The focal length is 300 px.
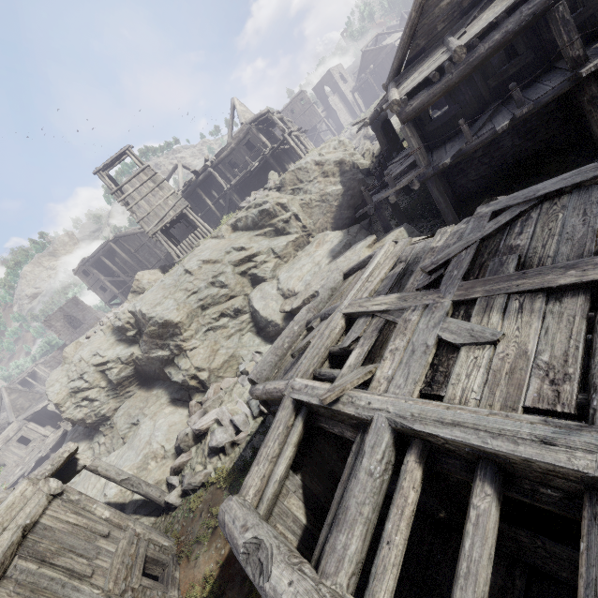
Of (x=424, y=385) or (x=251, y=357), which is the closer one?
(x=424, y=385)

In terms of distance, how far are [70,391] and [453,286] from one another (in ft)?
65.1

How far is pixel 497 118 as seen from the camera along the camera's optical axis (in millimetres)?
10152

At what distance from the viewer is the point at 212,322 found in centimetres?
1549

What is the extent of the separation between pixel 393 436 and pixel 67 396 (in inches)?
763

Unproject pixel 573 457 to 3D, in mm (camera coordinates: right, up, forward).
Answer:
(2066, -1198, 2263)

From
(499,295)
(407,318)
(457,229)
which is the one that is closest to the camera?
(499,295)

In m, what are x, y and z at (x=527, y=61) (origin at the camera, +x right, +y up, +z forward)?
(7.83, 8.16, 10.30)

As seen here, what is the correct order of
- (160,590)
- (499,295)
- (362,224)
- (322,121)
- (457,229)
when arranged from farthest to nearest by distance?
(322,121)
(362,224)
(160,590)
(457,229)
(499,295)

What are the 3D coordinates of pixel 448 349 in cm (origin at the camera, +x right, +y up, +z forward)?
(201, -67, 403)

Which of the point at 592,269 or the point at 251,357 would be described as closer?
the point at 592,269

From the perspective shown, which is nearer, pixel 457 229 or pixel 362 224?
pixel 457 229

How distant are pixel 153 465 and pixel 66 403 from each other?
775 cm

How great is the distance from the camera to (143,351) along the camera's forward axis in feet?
51.5

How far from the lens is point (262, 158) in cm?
2592

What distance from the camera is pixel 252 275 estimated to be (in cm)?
1662

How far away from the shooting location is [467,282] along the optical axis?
4.63 metres

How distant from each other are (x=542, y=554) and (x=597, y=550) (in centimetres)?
294

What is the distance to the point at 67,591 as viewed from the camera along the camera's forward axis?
6.15 metres

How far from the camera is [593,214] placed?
4.08m

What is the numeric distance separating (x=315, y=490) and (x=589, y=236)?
19.1ft

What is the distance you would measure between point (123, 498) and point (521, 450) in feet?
47.7

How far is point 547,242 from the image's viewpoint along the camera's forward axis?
431cm
